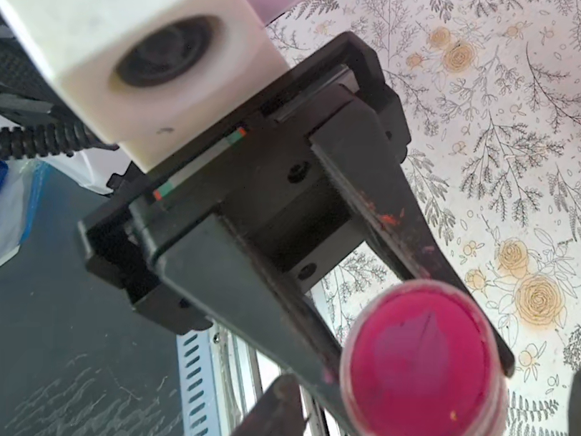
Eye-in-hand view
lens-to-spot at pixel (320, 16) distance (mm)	654
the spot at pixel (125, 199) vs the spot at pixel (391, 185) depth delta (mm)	22
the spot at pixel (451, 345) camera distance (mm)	95
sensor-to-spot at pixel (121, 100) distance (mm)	91
